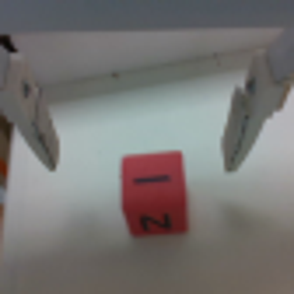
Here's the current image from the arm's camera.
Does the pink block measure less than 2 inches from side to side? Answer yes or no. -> Yes
